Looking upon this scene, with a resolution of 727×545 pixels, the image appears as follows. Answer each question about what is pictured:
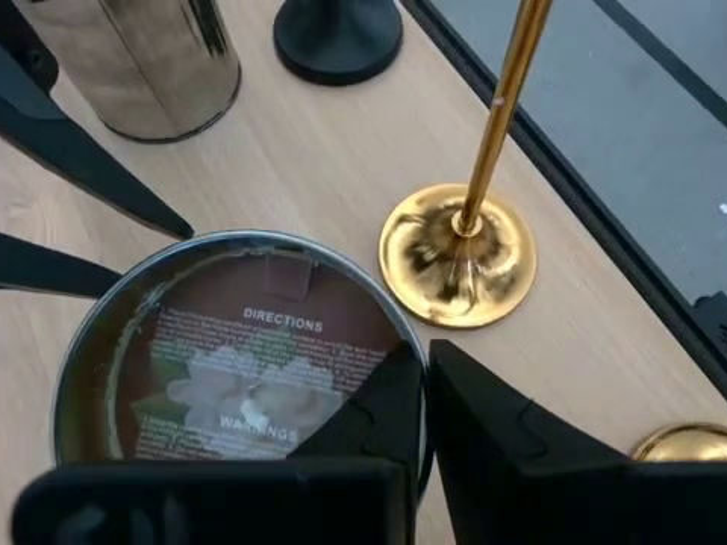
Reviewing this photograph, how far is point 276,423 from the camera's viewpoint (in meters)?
0.119

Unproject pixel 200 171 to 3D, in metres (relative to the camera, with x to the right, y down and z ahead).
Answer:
(-0.078, -0.049, 0.238)

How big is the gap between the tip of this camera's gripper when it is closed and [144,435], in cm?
6.9

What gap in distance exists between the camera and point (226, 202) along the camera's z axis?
23.0 cm

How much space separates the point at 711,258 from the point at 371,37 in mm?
1340

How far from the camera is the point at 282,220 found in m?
0.225

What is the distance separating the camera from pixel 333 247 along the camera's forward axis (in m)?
0.218

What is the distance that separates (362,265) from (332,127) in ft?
0.251

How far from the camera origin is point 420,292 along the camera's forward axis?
20.1cm

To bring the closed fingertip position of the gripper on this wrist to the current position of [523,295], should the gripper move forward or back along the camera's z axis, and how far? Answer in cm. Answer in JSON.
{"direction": "forward", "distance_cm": 8.8}

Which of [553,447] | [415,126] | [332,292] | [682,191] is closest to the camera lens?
[553,447]

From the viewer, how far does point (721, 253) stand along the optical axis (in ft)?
4.087

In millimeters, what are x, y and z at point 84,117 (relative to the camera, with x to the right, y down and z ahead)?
(-144, -80, 254)

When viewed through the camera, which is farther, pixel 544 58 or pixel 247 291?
pixel 544 58

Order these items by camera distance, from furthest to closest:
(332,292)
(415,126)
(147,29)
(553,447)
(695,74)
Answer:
(695,74), (415,126), (147,29), (332,292), (553,447)

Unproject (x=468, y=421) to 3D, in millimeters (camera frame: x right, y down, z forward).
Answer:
(16, 22, 72)

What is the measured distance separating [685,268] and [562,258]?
1.264 m

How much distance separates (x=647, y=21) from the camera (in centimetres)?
157.1

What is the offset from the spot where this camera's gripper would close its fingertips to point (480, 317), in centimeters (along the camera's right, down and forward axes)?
(3.4, -0.1, 8.7)

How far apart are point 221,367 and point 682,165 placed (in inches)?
62.22

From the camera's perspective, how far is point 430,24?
0.883ft

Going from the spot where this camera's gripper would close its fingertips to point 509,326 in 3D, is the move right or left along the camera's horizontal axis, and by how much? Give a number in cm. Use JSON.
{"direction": "right", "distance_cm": 4.7}

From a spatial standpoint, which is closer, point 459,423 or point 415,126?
point 459,423

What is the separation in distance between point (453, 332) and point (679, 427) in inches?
3.58

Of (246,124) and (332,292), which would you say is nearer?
(332,292)

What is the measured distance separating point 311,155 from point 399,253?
0.070 metres

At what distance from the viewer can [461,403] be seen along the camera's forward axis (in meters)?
0.076
